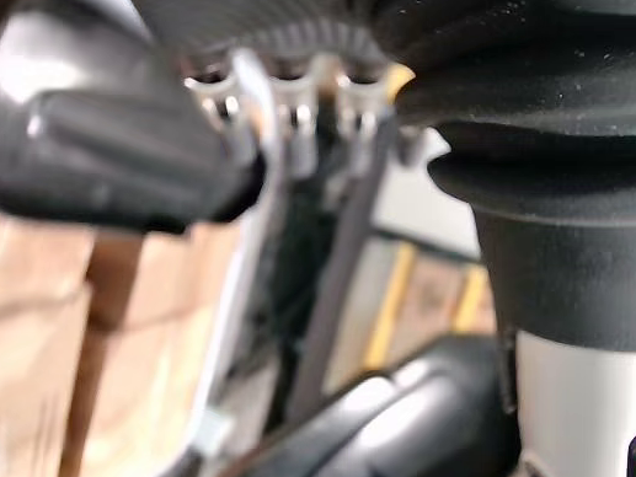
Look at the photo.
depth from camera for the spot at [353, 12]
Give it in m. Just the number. 0.076
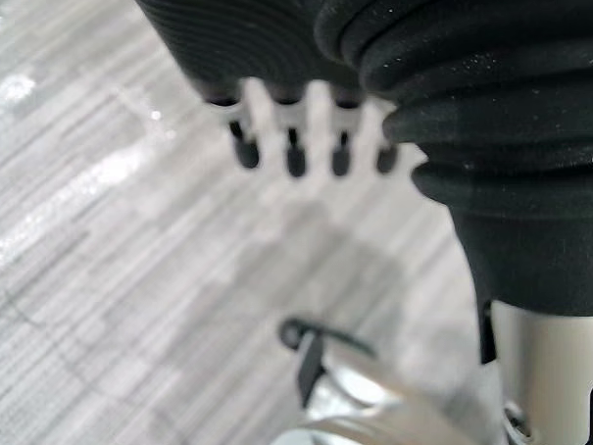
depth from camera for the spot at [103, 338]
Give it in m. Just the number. 0.532
